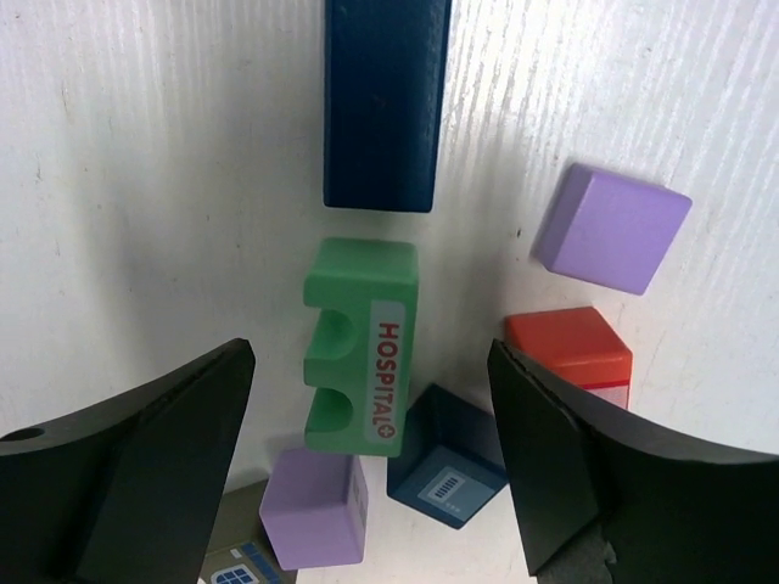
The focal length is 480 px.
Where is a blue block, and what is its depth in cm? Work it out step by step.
Location: (447, 471)
Opposite edges: (425, 514), (477, 408)
Span in pixels = sqrt((477 - 425)^2 + (514 - 408)^2) = 118 px
Physical span: about 3.9 cm
Distance from the camera = focal length * physical span / span in pixels = 480 * 3.9 / 118 = 15.9 cm
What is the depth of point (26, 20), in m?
0.124
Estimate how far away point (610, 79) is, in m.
0.127
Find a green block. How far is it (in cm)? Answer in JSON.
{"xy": [360, 280], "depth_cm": 12.1}
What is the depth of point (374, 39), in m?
0.112
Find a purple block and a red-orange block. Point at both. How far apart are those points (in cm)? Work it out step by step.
Purple block: pixel (612, 225), depth: about 12.9 cm
Red-orange block: pixel (572, 341), depth: about 13.8 cm
Gap across the image: about 3.3 cm
Depth gap = 13.8 - 12.9 = 0.9 cm
Distance = sqrt(gap across the image^2 + depth gap^2) = sqrt(3.3^2 + 0.9^2) = 3.4 cm
